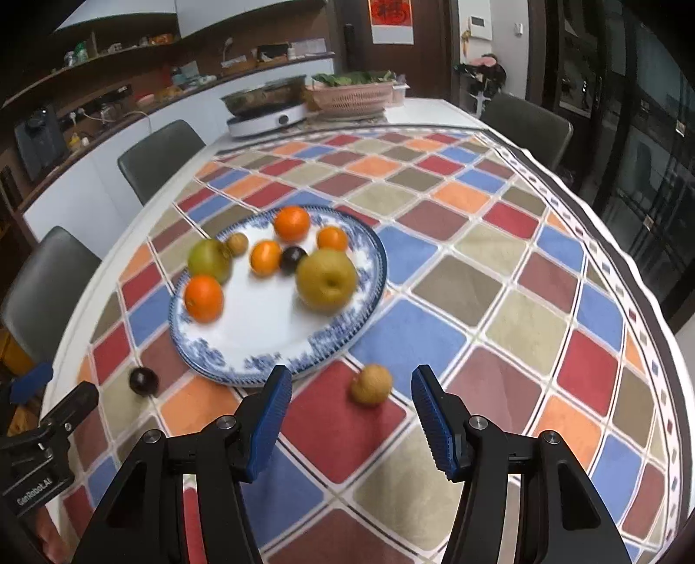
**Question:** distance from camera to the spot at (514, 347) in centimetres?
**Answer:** 18.2

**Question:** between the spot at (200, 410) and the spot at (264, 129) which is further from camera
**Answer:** spot at (264, 129)

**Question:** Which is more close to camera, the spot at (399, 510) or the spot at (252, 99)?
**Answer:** spot at (399, 510)

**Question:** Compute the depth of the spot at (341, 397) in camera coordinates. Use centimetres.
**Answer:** 17.4

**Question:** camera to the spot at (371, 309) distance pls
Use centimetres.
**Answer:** 20.1

